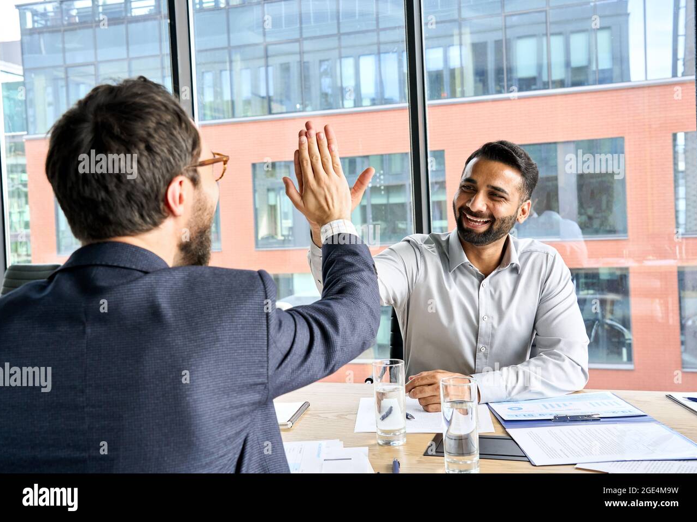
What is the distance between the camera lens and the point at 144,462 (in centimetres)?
74

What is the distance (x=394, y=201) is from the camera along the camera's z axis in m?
3.96

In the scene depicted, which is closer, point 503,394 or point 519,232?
point 503,394

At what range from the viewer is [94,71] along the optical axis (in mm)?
4597

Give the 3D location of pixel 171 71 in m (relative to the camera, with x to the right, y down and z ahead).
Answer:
(-1.17, -1.26, 3.71)

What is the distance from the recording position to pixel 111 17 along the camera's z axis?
440 centimetres

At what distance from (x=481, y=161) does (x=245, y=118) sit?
2906 mm

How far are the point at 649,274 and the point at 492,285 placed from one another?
7.85ft

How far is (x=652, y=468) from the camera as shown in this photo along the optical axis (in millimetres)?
1073

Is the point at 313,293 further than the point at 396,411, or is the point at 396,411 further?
the point at 313,293

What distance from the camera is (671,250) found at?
371 cm

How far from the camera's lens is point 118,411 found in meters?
0.74

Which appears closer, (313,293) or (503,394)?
(503,394)

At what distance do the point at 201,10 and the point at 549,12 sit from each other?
2.42 meters

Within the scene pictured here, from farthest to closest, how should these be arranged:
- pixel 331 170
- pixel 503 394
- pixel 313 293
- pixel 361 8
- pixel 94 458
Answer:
pixel 313 293, pixel 361 8, pixel 503 394, pixel 331 170, pixel 94 458

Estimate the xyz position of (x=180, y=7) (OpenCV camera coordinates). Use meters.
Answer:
(-1.11, -1.67, 3.68)

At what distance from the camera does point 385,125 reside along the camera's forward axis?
13.1 feet

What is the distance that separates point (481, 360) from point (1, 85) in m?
4.31

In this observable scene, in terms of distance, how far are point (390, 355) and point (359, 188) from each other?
1097mm

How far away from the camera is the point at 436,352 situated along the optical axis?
81.8 inches

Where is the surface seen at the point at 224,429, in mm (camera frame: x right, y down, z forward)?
(-173, 237, 780)

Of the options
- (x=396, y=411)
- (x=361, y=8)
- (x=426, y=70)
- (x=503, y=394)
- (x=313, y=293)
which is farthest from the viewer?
(x=313, y=293)

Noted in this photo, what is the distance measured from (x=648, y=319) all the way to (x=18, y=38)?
5.32 meters
